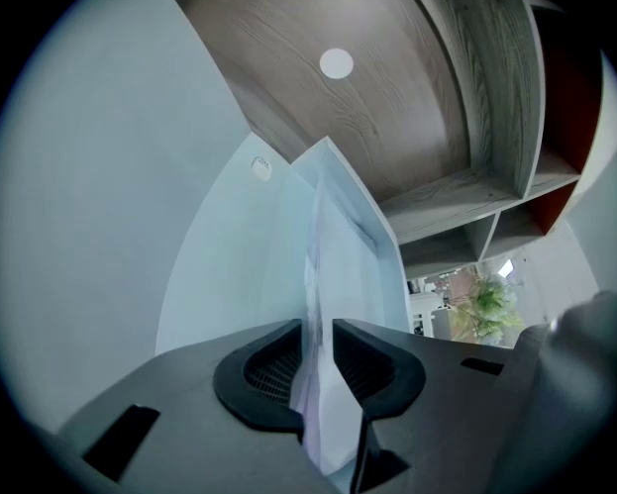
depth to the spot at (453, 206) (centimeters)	21.8
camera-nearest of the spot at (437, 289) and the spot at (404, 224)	spot at (404, 224)
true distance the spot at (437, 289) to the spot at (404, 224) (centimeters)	267.1
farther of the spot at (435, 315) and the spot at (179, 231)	spot at (435, 315)
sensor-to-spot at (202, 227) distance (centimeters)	8.2
